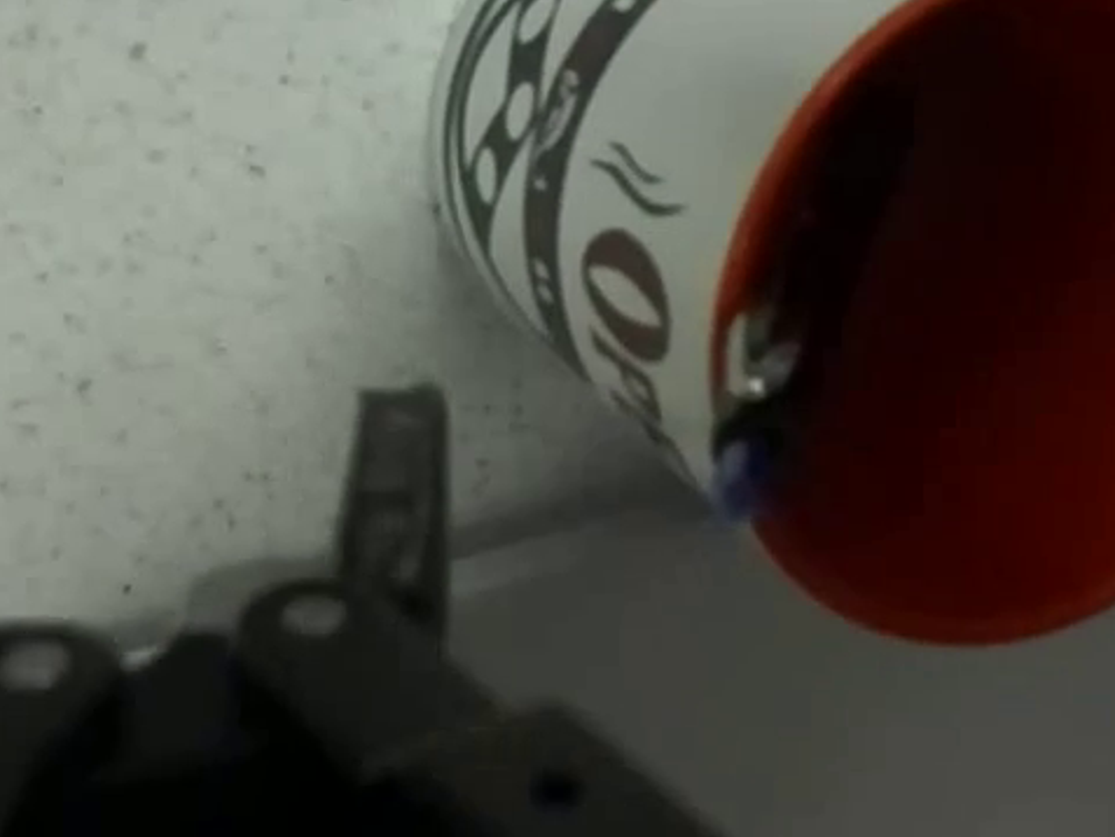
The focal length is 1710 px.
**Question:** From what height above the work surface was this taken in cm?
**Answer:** 24.3

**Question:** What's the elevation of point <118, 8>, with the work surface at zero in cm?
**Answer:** 0.0

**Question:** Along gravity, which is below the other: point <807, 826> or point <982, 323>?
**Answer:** point <807, 826>

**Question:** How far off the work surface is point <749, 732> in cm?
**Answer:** 1.7

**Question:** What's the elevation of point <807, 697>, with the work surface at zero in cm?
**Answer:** 1.7

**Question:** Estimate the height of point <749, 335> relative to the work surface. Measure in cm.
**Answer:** 9.6

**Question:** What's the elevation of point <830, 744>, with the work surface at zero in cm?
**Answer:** 1.7

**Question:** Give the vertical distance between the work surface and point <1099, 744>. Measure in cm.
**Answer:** 1.8

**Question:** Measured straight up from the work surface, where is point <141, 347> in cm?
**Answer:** 0.0

